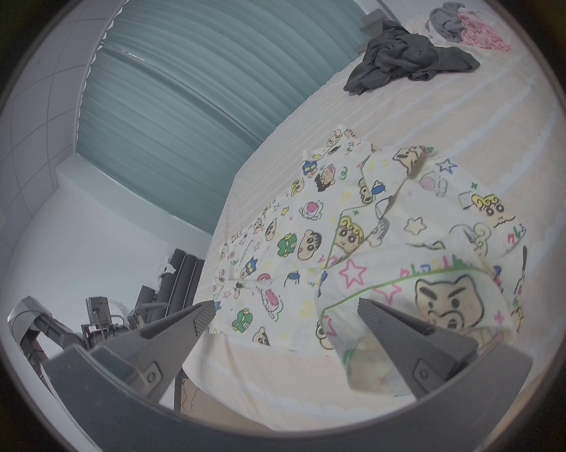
### In this photo, does the surface at (245, 128) lie less than 80 cm from the point the shot was taken from?
(A) No
(B) Yes
A

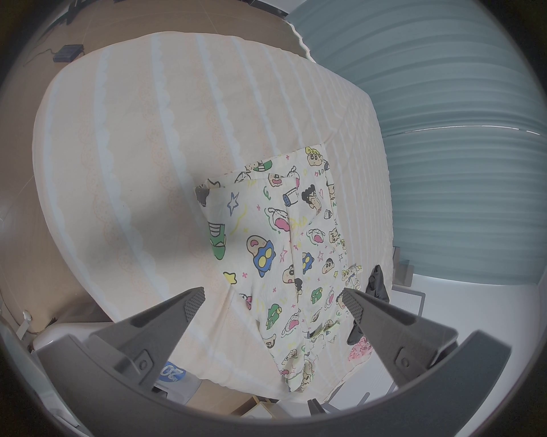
### In this photo, does the surface at (256, 97) lie less than 30 cm from the point the shot was taken from?
(A) Yes
(B) No
A

